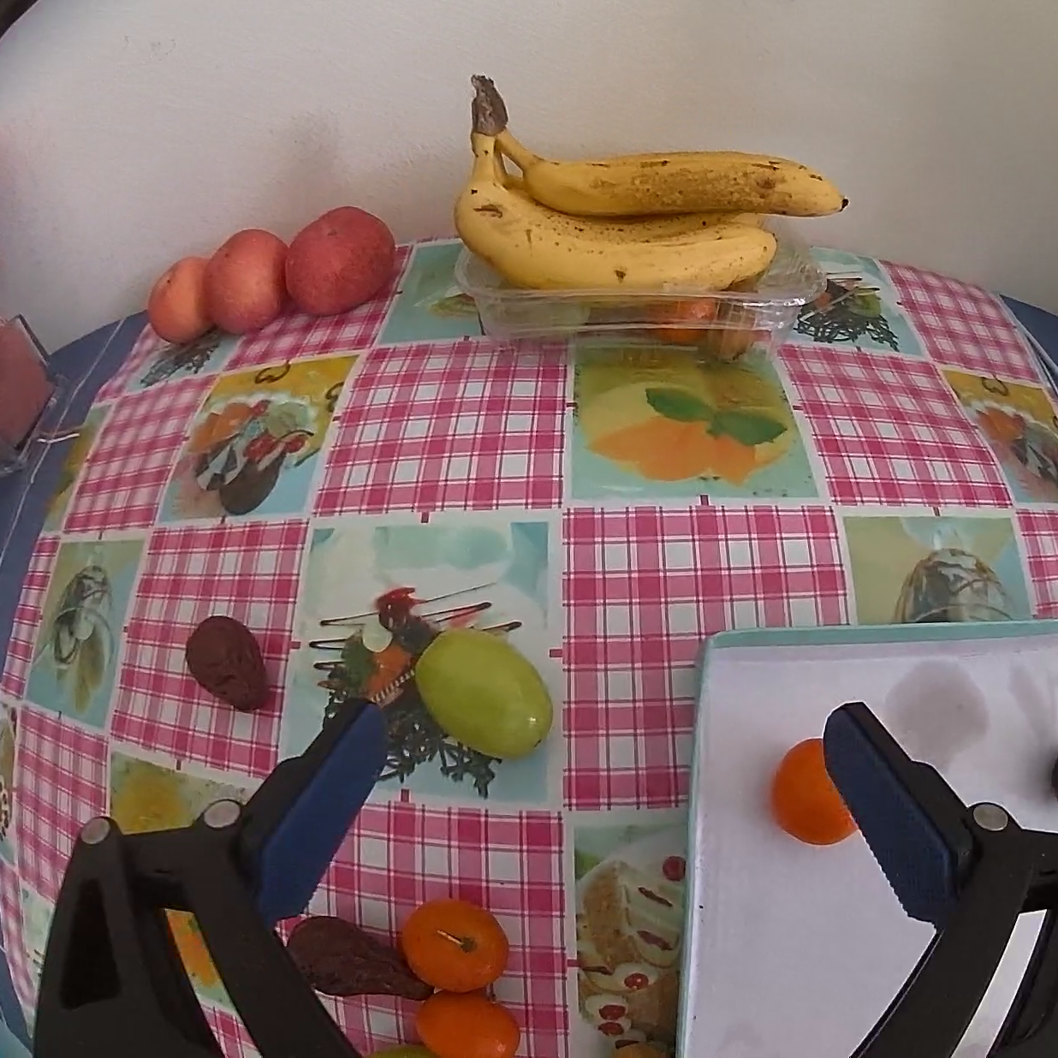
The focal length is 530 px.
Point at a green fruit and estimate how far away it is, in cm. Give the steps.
Location: (480, 688)
Edges: (432, 641), (536, 746)
Apparent span = √((536 - 432)² + (746 - 641)²) = 148 px
True span ≈ 4.8 cm
Distance = focal length · true span / apparent span = 530 · 4.8 / 148 = 17.2 cm
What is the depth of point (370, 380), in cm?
26.0
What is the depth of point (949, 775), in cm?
16.9
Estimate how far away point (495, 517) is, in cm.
21.9
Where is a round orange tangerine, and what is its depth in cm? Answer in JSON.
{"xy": [808, 808], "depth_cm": 14.6}
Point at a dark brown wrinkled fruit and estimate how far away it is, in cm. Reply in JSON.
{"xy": [342, 959], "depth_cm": 12.0}
